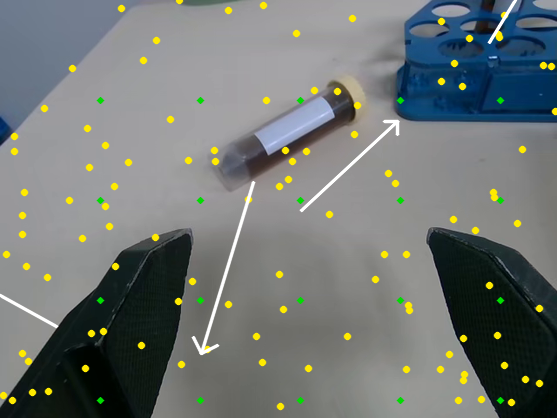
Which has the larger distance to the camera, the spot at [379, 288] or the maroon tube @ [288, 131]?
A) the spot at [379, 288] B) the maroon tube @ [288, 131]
B)
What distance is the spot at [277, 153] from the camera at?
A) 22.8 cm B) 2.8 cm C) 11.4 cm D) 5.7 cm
A)
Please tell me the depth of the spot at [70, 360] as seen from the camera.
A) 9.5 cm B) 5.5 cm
B)
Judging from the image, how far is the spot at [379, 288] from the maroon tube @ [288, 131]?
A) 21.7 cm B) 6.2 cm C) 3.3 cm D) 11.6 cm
D)
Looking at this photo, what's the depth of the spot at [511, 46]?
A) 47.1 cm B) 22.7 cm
B)
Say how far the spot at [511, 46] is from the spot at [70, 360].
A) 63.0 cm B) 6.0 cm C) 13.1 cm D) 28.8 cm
D)
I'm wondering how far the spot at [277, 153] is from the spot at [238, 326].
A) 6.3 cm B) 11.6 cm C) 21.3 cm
B)
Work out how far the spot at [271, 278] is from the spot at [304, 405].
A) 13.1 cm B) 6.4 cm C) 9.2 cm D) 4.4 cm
B)
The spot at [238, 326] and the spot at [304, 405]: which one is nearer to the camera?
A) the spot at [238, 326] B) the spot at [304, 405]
B)
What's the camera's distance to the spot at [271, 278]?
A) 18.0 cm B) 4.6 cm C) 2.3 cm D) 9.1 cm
A)
